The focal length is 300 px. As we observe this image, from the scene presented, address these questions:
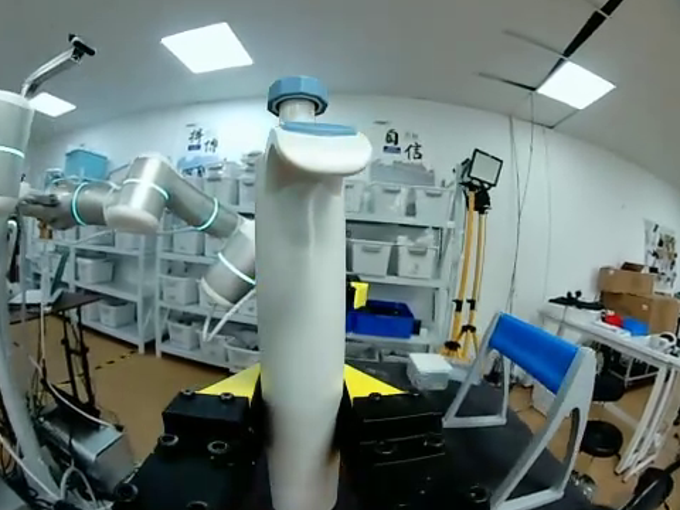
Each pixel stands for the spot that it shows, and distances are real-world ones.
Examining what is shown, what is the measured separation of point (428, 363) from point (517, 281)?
228.1 centimetres

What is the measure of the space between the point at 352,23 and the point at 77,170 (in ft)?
10.20

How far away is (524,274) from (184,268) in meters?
3.33

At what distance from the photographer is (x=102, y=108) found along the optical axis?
242.9 centimetres

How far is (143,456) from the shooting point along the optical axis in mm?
1005

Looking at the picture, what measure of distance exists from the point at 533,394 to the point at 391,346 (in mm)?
1351

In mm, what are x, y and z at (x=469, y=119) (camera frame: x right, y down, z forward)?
(1310, -1316, 2538)

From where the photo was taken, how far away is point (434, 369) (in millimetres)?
754

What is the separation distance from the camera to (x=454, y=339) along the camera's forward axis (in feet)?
6.39

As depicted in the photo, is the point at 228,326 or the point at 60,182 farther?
the point at 228,326

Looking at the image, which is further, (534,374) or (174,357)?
(174,357)

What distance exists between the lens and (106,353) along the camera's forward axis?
78.65 inches

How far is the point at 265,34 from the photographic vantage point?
5.576 ft

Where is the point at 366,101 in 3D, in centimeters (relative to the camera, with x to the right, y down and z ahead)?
(28.5, -146.9, 260.0)

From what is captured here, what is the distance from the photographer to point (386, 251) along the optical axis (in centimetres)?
199.2

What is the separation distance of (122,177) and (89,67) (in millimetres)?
1216

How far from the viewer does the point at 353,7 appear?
1.40 meters

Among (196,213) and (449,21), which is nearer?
(196,213)

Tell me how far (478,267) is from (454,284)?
0.32 meters

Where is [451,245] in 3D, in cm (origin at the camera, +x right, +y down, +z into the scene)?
(89.2, -7.5, 227.9)

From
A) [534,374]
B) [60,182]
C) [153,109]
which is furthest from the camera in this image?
[153,109]

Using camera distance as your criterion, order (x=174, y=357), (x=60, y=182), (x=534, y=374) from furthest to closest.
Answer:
(x=174, y=357) > (x=60, y=182) > (x=534, y=374)

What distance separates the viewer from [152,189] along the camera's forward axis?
56.8cm
